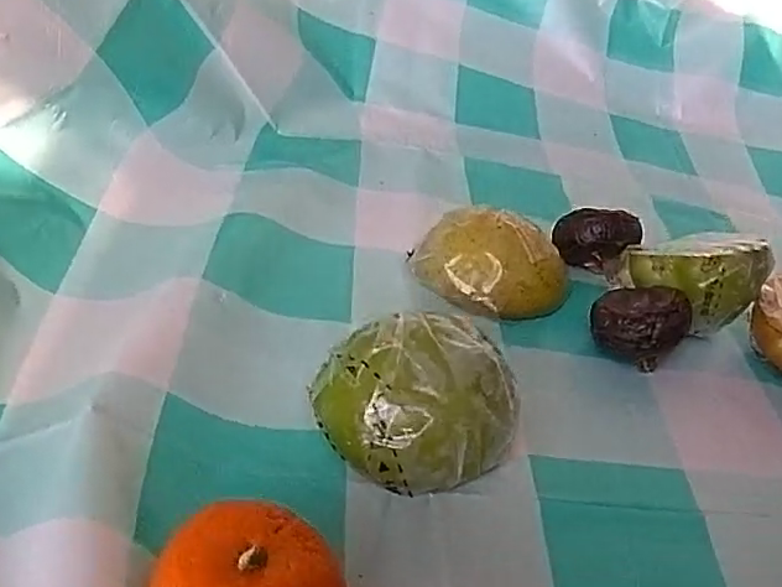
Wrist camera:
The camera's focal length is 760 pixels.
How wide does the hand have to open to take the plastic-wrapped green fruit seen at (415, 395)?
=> Approximately 54 mm.
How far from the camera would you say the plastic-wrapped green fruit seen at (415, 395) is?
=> Approximately 207 mm.
